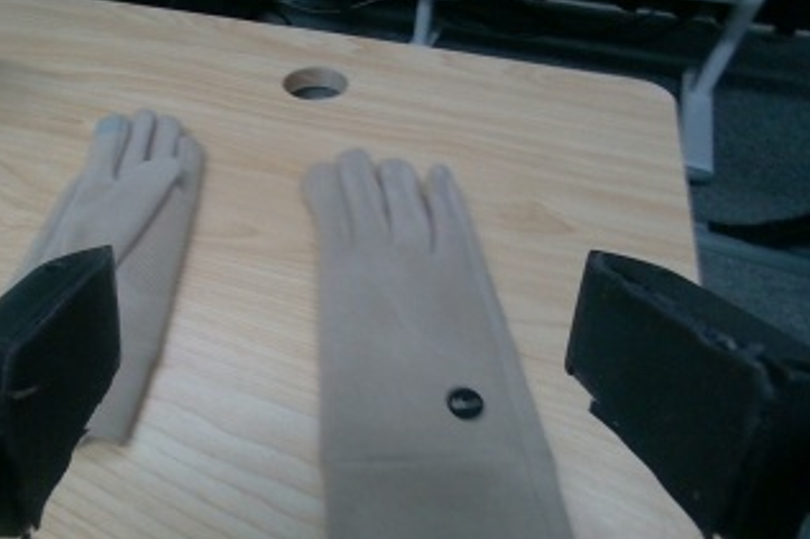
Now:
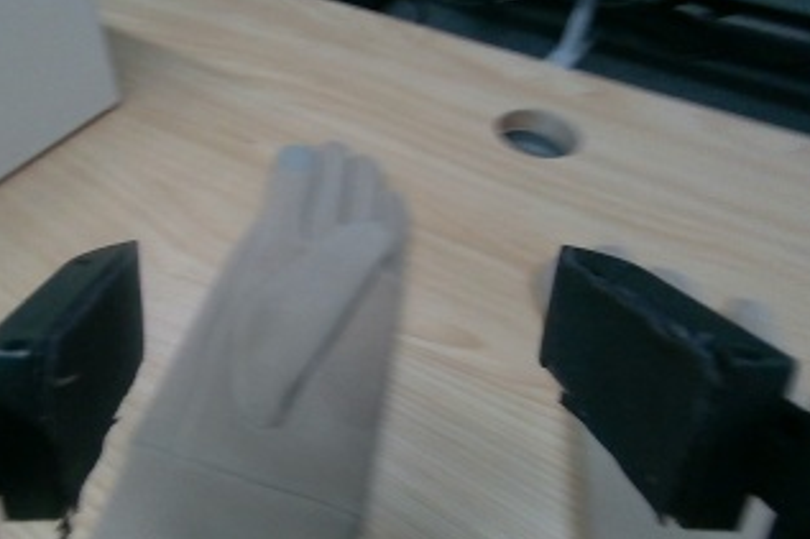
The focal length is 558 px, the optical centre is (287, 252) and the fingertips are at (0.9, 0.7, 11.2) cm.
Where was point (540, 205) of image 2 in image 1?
[311, 133]
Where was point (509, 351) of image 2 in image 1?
[280, 233]
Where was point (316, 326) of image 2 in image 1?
[125, 237]
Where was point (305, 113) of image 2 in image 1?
[125, 95]
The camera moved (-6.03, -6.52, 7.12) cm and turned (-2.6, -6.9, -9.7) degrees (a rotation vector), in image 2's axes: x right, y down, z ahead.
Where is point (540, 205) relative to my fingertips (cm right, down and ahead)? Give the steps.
Match in image 1: (311, 133)
Lens distortion: small
Corrected for the turn = (311, 133) rotated by (2.6, 6.9, 9.7) degrees = (402, 116)
Disparity in x = 402 - 540 = -138 px
Pixels from centre = 402 - 287 = 115 px
Depth = (focal length * move right - pixels from centre * move ahead) / disparity = (558 * (-6.03) - 115 * 7.12) / (-138) = (-3364.74 - 818.8) / (-138) = -4183.54 / (-138) = 30.3 cm
Right of the camera = (x - centre x) * depth / focal length = (540 - 287) * 30.3 / 558 = 13.7 cm
Down from the camera = (y - centre y) * depth / focal length = (205 - 252) * 30.3 / 558 = -2.6 cm
From the fingertips = (right, down, depth) - fingertips = (13.7, -2.6, 30.3) - (0.9, 0.7, 11.2) = (12.8, -3.3, 19.1) cm
Would the fingertips close on that exact spot? no
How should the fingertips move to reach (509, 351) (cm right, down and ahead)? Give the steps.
Match in image 1: (280, 233)
Lens distortion: small
Corrected for the turn = (280, 233) rotated by (2.6, 6.9, 9.7) degrees = (353, 212)
Disparity in x = 353 - 509 = -156 px
Pixels from centre = 353 - 287 = 66 px
Depth = (focal length * move right - pixels from centre * move ahead) / disparity = (558 * (-6.03) - 66 * 7.12) / (-156) = (-3364.74 - 469.92) / (-156) = -3834.66 / (-156) = 24.6 cm
Right of the camera = (x - centre x) * depth / focal length = (509 - 287) * 24.6 / 558 = 9.8 cm
Down from the camera = (y - centre y) * depth / focal length = (351 - 252) * 24.6 / 558 = 4.4 cm
From the fingertips = (right, down, depth) - fingertips = (9.8, 4.4, 24.6) - (0.9, 0.7, 11.2) = (8.9, 3.7, 13.4) cm
Would the fingertips close on that exact spot? no
